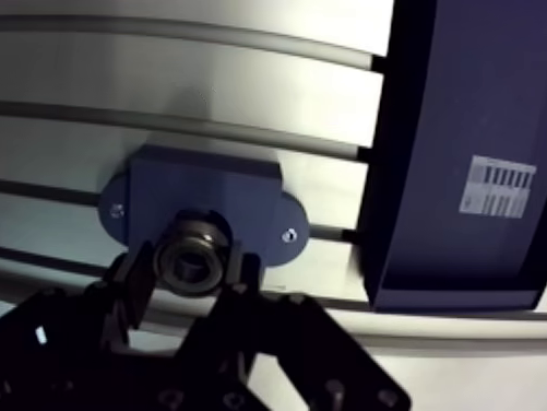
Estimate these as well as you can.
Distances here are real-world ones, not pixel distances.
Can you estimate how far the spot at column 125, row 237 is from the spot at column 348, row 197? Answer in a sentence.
The spot at column 348, row 197 and the spot at column 125, row 237 sit about 12.8 cm from each other.
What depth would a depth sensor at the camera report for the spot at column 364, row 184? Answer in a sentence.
The image puts the spot at column 364, row 184 at a depth of 23.5 cm.
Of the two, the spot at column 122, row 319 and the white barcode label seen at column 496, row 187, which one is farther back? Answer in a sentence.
Checking the spot at column 122, row 319 against the white barcode label seen at column 496, row 187, the farther from the camera turns out to be the white barcode label seen at column 496, row 187.
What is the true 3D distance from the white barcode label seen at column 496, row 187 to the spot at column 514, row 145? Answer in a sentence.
The distance from the white barcode label seen at column 496, row 187 to the spot at column 514, row 145 is 2.8 cm.
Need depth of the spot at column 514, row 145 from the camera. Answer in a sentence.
The range from the camera to the spot at column 514, row 145 is 21.6 cm.
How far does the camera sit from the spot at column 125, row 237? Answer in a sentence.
The spot at column 125, row 237 is at a depth of 22.6 cm.
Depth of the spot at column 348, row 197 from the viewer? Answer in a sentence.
From the viewpoint of this photo, the spot at column 348, row 197 is 23.3 cm away.
